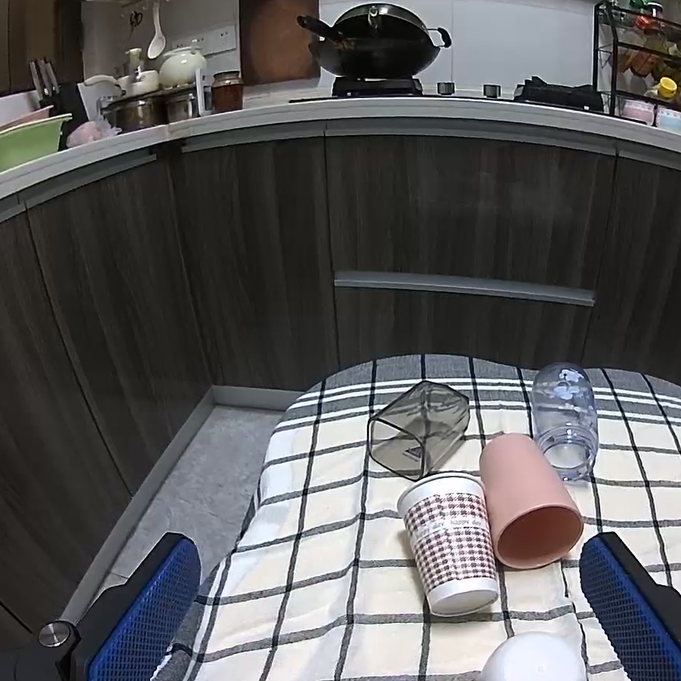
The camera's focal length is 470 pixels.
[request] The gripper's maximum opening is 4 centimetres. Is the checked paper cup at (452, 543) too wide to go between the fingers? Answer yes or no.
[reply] Yes.
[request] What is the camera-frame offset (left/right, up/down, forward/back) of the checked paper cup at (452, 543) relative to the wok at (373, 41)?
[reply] Right: 8.0 centimetres, down: 91.4 centimetres and back: 49.2 centimetres.
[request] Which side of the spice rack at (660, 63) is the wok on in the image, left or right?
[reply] Left.
